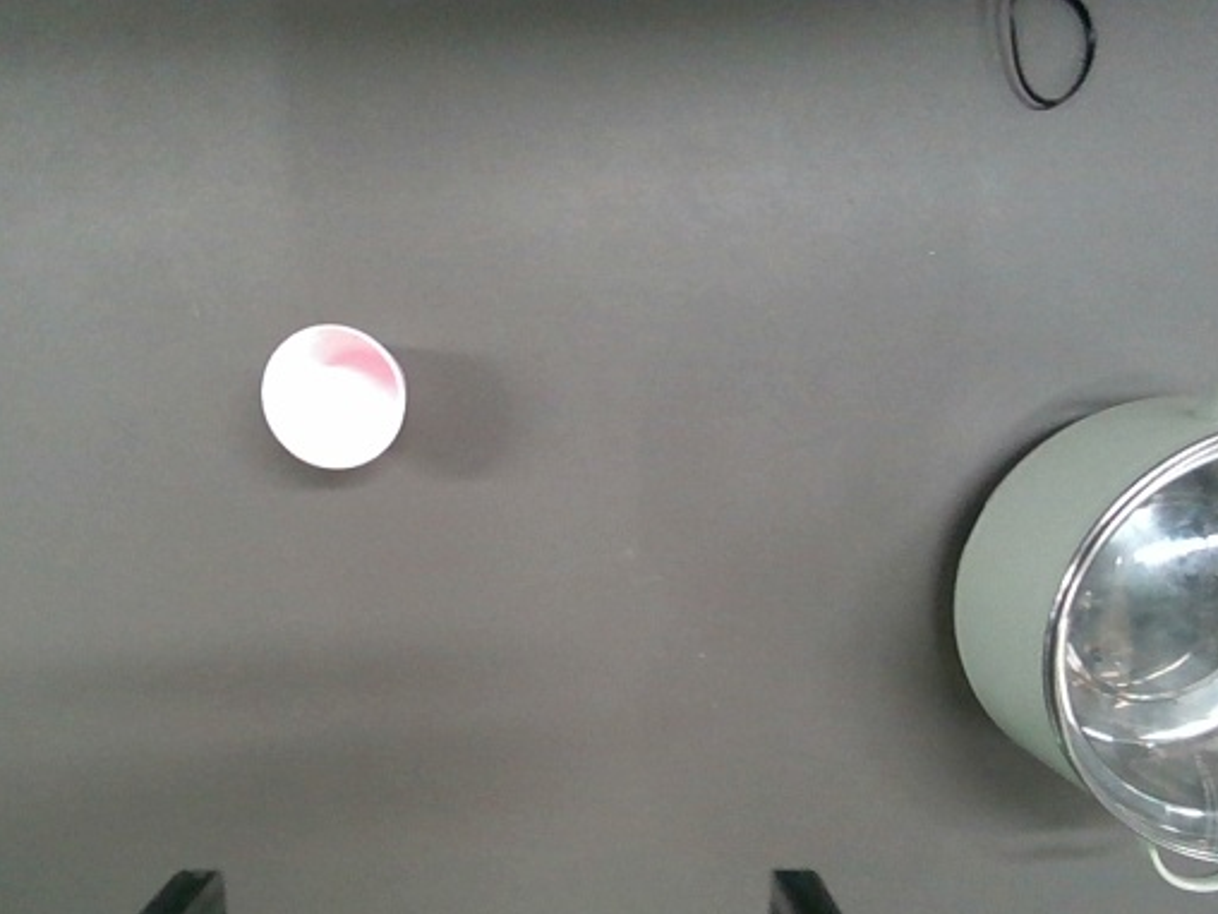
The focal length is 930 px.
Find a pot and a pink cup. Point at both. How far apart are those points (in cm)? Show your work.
Pot: pixel (1017, 596), depth ≈ 52.3 cm
Pink cup: pixel (334, 397), depth ≈ 54.8 cm
Offset across the image ≈ 40.9 cm
Depth offset = 54.8 - 52.3 = 2.5 cm
Distance = sqrt(offset across the image^2 + depth offset^2) = sqrt(40.9^2 + 2.5^2) = 41.0 cm
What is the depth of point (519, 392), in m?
0.583
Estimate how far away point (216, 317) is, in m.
0.571
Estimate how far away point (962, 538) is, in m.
0.607
